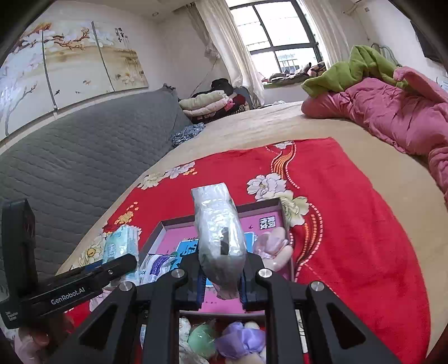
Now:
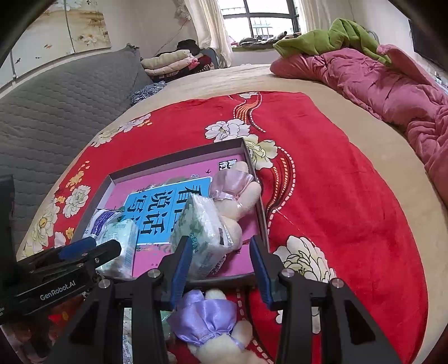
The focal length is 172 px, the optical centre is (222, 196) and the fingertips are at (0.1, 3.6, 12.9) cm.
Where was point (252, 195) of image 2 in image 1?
[285, 256]
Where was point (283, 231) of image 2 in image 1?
[307, 280]
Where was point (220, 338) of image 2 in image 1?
[252, 356]
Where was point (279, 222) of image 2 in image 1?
[305, 272]
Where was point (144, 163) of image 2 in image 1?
[193, 215]
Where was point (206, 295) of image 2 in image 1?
[245, 326]
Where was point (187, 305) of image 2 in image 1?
[230, 331]
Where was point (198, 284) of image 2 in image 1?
[239, 317]
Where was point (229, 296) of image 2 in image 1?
[262, 327]
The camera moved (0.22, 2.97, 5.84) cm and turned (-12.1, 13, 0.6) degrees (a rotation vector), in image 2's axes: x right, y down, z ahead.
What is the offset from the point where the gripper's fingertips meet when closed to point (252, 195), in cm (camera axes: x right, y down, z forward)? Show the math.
Match in image 1: (285, 256)
Lens distortion: too large to triangulate
Estimated depth ≈ 17.0 cm
Right of the camera = (x - centre x) * depth / focal length = (252 - 222) * 17.0 / 172 = 3.0 cm
Down from the camera = (y - centre y) * depth / focal length = (195 - 196) * 17.0 / 172 = -0.1 cm
From the fingertips = (right, down, depth) - fingertips = (3.0, -0.1, 17.0) - (0.1, 3.6, 12.9) = (2.9, -3.7, 4.1) cm
Between the fingers? no
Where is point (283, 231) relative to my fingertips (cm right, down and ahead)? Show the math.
Match in image 1: (307, 280)
Lens distortion: too large to triangulate
Estimated depth ≈ 17.1 cm
Right of the camera ≈ 6.4 cm
Down from the camera ≈ 3.7 cm
From the fingertips = (right, down, depth) - fingertips = (6.4, 3.7, 17.1) - (0.1, 3.6, 12.9) = (6.3, 0.1, 4.2) cm
Between the fingers? no
